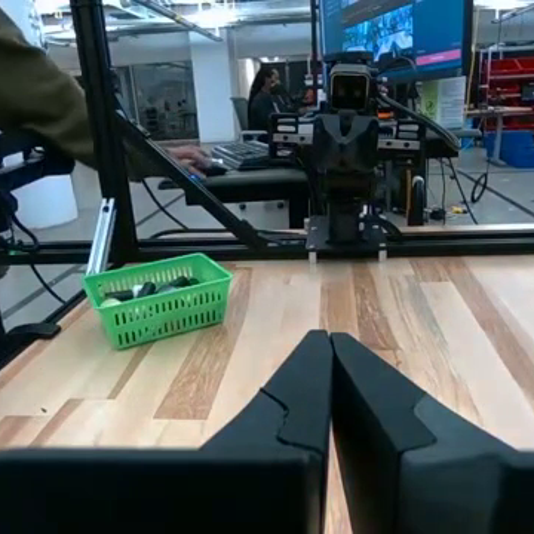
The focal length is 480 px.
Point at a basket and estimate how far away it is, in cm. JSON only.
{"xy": [162, 301], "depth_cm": 52.1}
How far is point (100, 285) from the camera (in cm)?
58.4
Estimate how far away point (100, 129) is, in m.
0.718
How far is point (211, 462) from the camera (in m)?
0.035
